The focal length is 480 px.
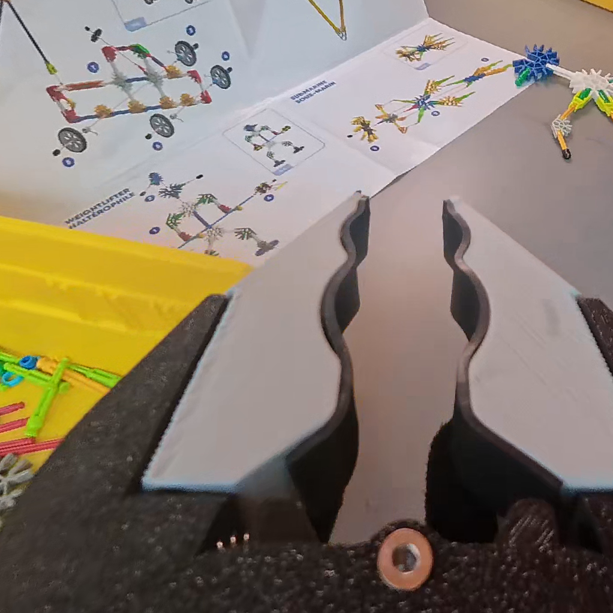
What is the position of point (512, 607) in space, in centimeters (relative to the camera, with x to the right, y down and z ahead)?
(2.1, 3.0, 4.9)

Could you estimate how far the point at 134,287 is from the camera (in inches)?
7.89

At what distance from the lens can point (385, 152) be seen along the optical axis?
1.102 feet

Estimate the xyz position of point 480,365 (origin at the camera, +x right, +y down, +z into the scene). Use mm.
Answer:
(30, 9, 78)

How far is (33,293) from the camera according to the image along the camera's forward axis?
0.775 feet

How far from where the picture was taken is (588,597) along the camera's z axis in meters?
0.048

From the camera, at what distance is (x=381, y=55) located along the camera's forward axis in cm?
41.2

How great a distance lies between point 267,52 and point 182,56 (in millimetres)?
67

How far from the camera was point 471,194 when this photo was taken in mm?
297

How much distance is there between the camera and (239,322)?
3.76 inches

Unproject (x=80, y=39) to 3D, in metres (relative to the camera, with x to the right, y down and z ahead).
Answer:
(-0.134, -0.169, 0.321)

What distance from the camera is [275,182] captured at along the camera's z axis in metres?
0.342

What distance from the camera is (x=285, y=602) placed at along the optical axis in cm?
5.4
